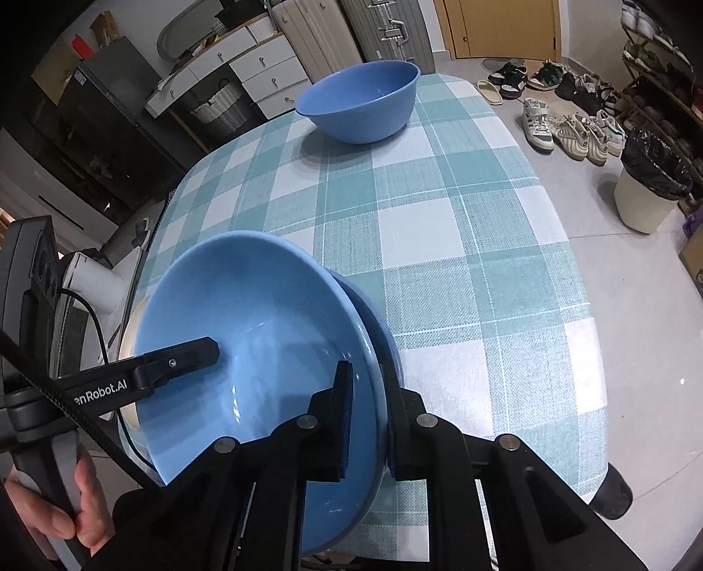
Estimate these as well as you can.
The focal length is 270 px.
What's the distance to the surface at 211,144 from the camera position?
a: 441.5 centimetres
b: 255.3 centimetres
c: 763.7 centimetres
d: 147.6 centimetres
d: 147.6 centimetres
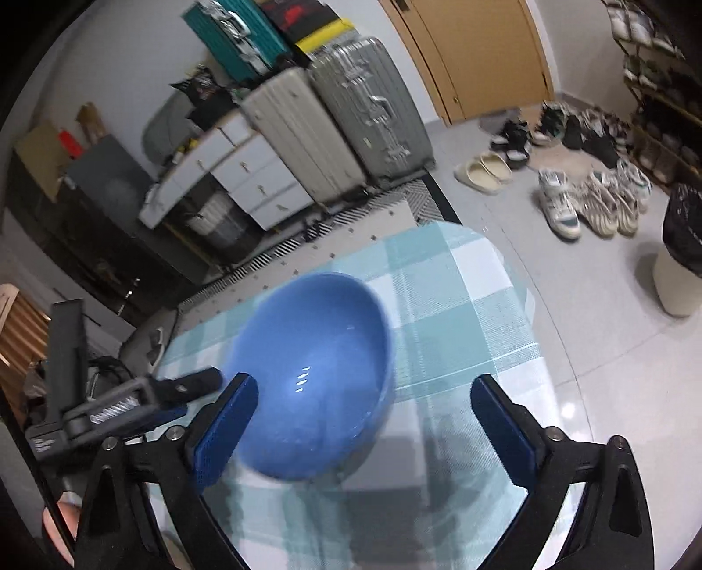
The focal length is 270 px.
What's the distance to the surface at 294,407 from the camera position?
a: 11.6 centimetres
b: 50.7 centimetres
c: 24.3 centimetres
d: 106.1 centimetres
c: 24.3 centimetres
